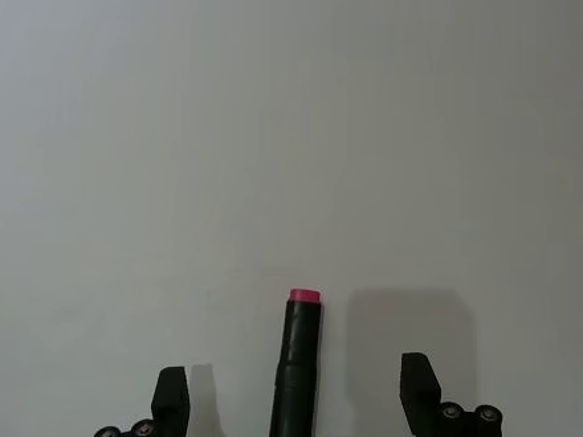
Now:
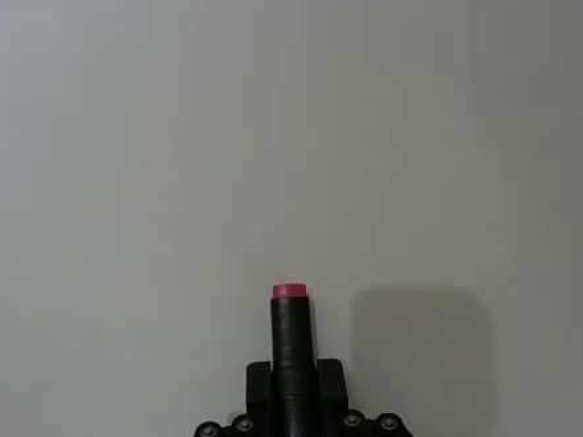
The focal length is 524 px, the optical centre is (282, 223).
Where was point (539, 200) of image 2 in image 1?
[501, 221]
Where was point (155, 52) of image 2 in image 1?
[163, 86]
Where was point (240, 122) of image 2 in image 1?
[238, 149]
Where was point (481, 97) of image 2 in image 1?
[451, 129]
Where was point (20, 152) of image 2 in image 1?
[43, 174]
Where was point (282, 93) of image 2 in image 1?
[276, 124]
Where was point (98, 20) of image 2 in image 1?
[113, 57]
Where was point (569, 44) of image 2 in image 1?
[529, 83]
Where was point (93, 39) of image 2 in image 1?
[108, 73]
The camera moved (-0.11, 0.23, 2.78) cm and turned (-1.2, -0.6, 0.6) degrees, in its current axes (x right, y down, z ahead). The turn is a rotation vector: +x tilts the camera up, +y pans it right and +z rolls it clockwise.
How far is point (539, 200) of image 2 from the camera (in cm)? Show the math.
Match in image 1: (501, 221)
Lens distortion: small
Corrected for the turn = (501, 221) rotated by (1.2, 0.6, -0.6) degrees = (507, 208)
Parallax in x = 507 − 539 = -32 px
Pixels from centre = 507 − 282 = 225 px
Depth = (focal length × move right − pixels from centre × move ahead) / parallax = (524 × (-0.11) − 225 × 2.78) / (-32) = (-57.64 − 625.5) / (-32) = -683.14 / (-32) = 21.3 cm
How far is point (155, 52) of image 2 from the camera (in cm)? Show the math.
Match in image 1: (163, 86)
Lens distortion: small
Corrected for the turn = (163, 86) rotated by (1.2, 0.6, -0.6) degrees = (167, 76)
Parallax in y = 76 − 52 = 24 px
Pixels from centre = 76 − 223 = -147 px
Depth = (focal length × move down − pixels from centre × move ahead) / parallax = (524 × 0.23 − (-147) × 2.78) / 24 = (120.52 − (-408.66)) / 24 = 529.18 / 24 = 22.0 cm
